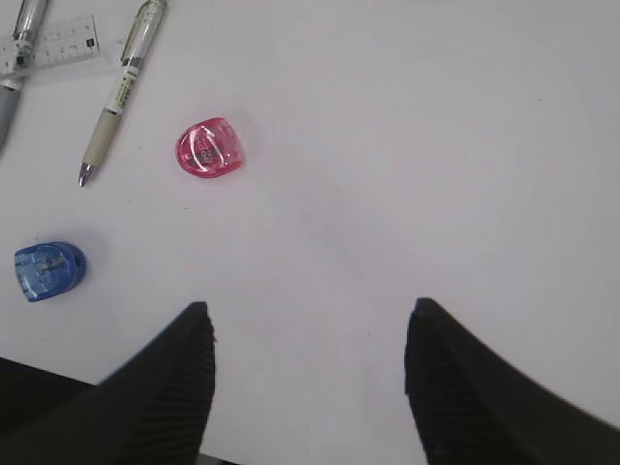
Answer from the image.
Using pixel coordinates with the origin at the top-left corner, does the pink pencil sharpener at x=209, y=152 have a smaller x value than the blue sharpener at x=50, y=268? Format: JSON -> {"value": "no"}
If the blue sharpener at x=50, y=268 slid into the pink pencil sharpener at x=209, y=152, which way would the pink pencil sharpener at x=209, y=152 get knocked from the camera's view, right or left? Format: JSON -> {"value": "right"}
